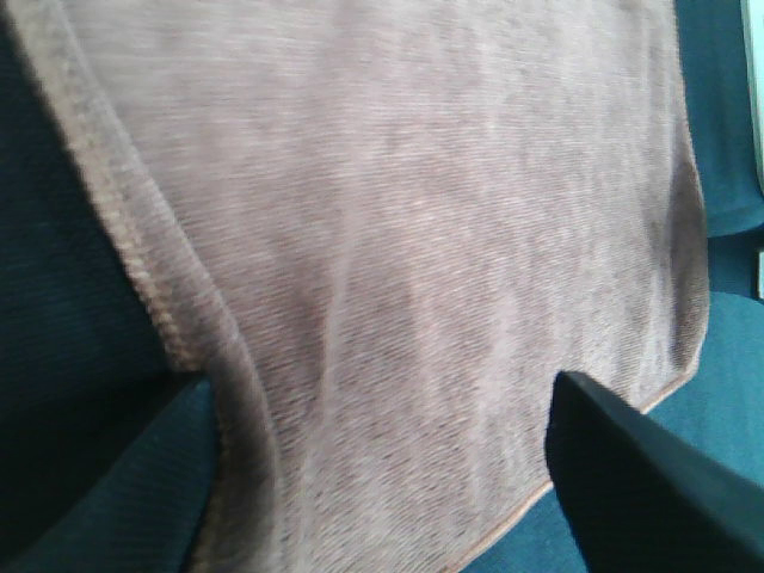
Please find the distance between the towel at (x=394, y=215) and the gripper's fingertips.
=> It measures 6.5cm.
